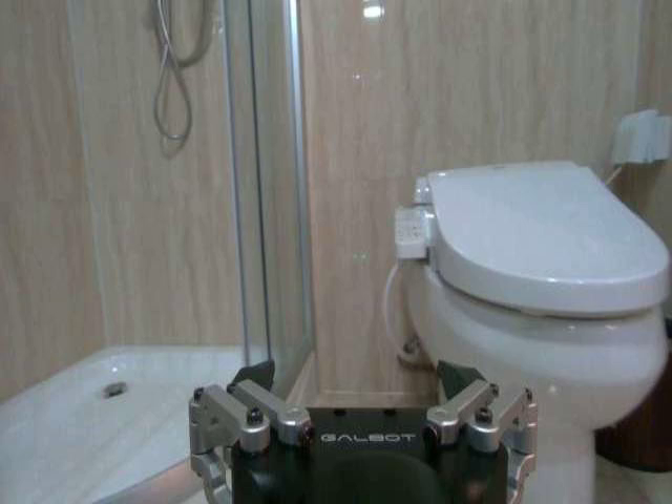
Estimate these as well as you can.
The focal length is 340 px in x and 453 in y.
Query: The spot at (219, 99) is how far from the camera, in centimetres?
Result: It's roughly 115.9 cm from the lens.
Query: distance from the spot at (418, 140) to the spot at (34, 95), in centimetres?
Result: Close to 125.3 cm.
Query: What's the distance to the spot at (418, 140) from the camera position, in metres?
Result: About 1.132 m.
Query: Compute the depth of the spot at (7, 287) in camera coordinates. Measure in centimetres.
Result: Maybe 100.2 cm.
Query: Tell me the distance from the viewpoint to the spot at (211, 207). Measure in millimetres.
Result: 1227 mm, roughly.
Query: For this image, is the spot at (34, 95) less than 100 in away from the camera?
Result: Yes.
